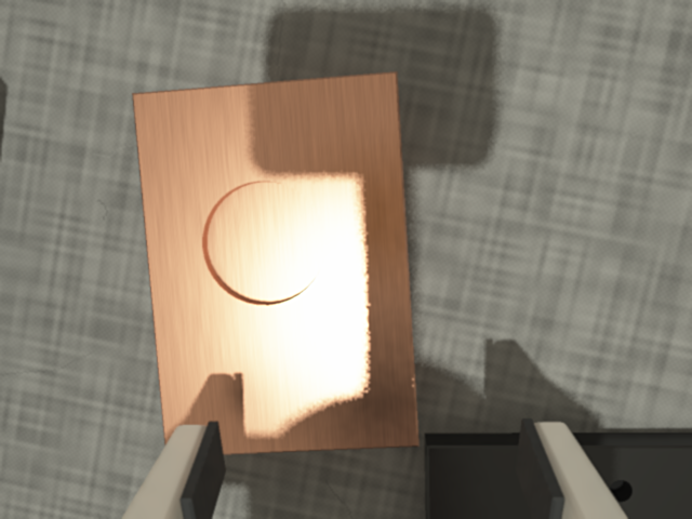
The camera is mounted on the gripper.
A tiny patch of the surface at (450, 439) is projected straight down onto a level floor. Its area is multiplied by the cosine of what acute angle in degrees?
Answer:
around 90 degrees
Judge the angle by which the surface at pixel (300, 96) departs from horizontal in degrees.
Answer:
around 0 degrees
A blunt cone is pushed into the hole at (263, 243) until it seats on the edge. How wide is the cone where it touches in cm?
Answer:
around 3 cm
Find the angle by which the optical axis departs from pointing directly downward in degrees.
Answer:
around 6 degrees
